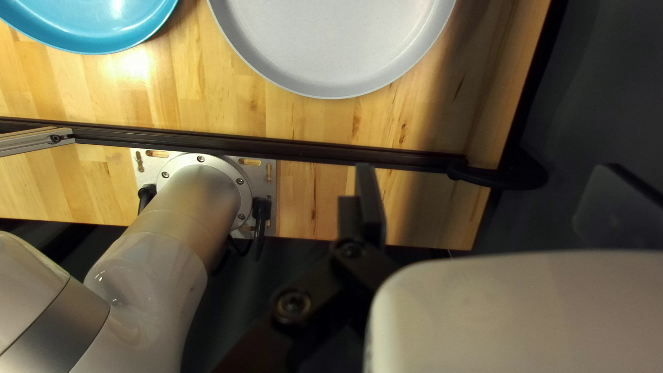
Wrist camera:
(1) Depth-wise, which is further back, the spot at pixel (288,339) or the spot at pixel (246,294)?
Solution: The spot at pixel (246,294).
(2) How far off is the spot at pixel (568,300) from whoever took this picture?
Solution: About 6.8cm.
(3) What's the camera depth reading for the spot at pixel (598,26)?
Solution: About 38.8cm.
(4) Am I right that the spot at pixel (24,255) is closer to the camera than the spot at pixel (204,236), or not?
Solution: Yes.
